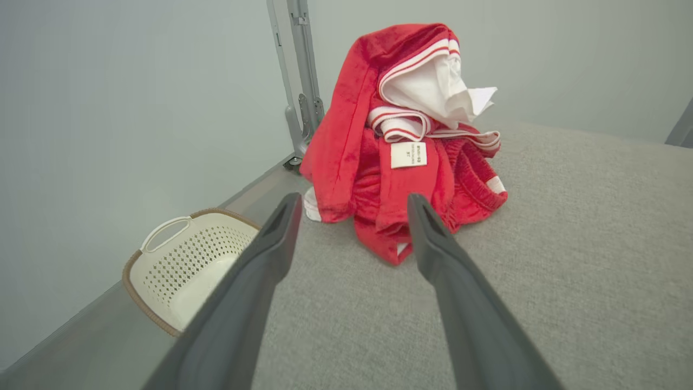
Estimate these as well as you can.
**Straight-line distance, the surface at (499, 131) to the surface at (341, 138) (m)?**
0.262 m

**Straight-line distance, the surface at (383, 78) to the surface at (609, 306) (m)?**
0.237 m

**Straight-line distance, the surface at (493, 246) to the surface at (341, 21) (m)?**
0.785 m

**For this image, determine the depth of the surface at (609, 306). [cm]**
17.3 cm

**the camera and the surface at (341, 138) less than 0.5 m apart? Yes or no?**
yes

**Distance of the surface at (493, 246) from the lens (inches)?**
8.6 in

